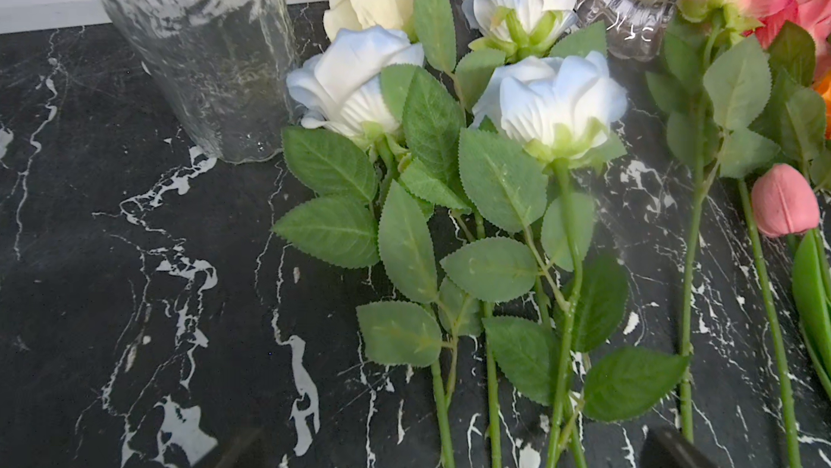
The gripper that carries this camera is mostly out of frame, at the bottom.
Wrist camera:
Question: Is the pink tulip bud seen at (784, 203) less than 24 inches from the gripper's fingertips?
Answer: Yes

Question: How far forward until the jaws are level with the white-blue rose seen at (519, 4)? Report lengths in inches. Round it. Just the number.
Answer: 9

Question: Is the white-blue rose seen at (519, 4) further left than the gripper is?
Answer: No

